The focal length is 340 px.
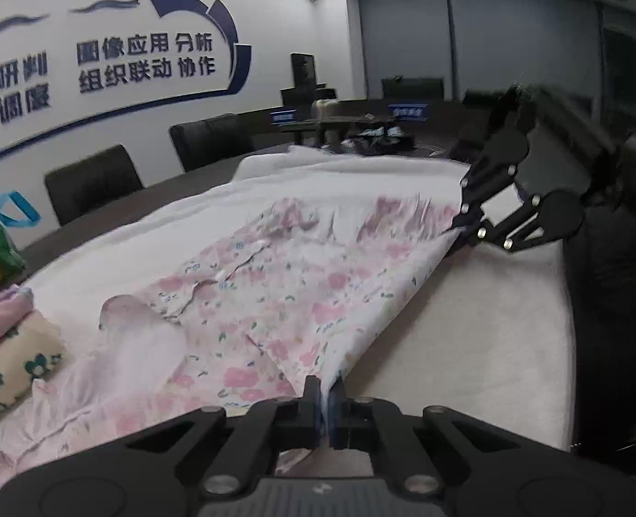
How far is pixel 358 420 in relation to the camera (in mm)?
92

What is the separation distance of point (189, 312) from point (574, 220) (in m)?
0.339

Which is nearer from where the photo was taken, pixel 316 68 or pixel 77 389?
pixel 77 389

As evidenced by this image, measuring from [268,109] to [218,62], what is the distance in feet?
2.787

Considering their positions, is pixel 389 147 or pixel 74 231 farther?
pixel 389 147

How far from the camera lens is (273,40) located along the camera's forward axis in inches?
134.12

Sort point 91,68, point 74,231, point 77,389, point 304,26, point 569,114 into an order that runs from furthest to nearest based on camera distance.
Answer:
point 304,26
point 91,68
point 74,231
point 569,114
point 77,389

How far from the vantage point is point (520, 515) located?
3.9 centimetres

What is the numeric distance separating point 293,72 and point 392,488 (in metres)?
4.474

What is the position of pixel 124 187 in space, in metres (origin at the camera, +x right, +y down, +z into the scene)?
(-0.971, -0.385, 1.484)

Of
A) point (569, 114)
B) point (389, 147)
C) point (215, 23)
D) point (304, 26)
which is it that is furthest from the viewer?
point (304, 26)

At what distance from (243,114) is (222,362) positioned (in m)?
3.494

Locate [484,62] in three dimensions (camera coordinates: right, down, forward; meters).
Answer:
(2.060, -2.554, 3.354)

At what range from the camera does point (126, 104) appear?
2.244 metres

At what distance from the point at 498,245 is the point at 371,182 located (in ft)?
1.261

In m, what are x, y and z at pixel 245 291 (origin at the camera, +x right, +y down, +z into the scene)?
(-0.059, 0.026, 0.268)

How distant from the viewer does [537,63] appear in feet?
9.831

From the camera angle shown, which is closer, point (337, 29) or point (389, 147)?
point (389, 147)

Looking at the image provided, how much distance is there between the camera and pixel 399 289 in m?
0.217

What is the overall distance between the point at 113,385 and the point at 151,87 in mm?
3017

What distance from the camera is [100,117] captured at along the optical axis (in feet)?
6.845

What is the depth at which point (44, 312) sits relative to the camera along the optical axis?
0.317 m

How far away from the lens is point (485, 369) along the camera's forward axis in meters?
0.195
